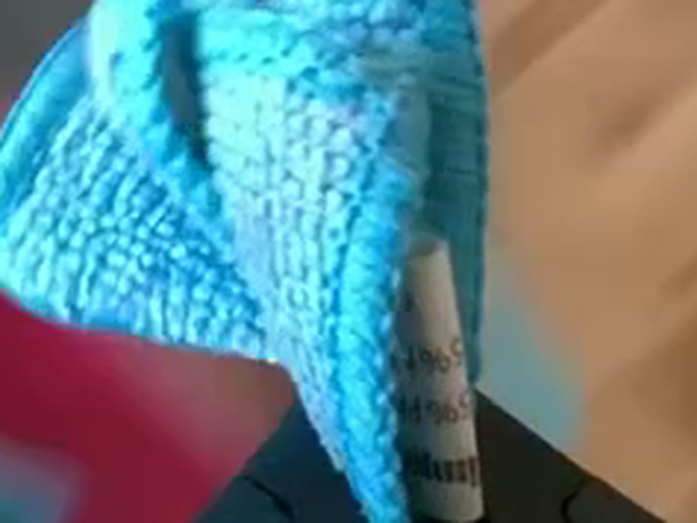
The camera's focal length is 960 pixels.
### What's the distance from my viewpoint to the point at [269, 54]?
About 0.072 meters.

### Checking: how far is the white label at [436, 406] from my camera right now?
Somewhere near 0.069 meters.

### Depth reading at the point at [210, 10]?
I'd estimate 0.078 meters.

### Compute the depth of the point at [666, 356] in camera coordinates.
I'd say 0.325 meters.

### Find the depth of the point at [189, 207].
Roughly 0.079 meters.

